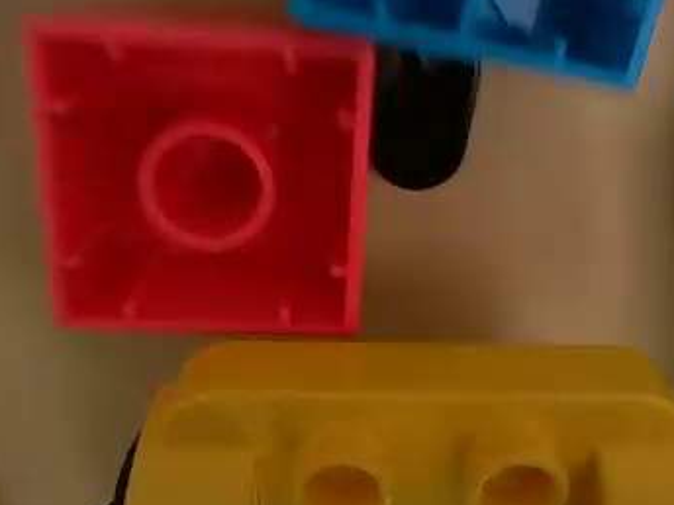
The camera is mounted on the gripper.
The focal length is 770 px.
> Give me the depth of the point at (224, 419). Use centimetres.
7.6
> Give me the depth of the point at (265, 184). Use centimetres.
8.0
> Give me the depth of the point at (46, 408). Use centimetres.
12.0
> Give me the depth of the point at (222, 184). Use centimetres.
8.7
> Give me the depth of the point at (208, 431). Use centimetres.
7.6
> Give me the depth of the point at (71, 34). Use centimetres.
7.7
